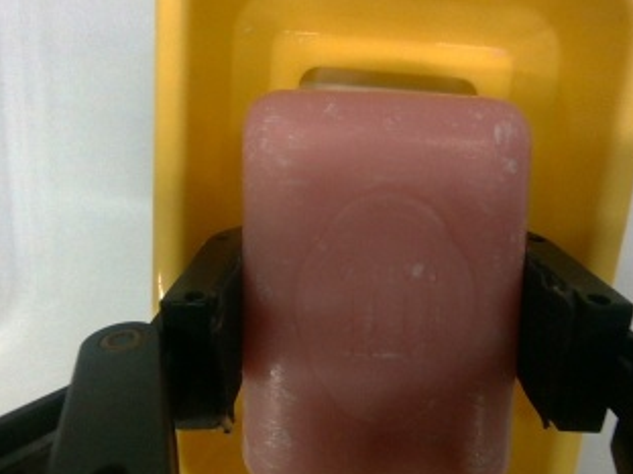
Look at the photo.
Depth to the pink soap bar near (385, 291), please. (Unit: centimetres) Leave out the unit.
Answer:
7.3
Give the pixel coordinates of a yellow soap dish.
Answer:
(204, 119)
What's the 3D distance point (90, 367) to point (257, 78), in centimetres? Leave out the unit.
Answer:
7.3
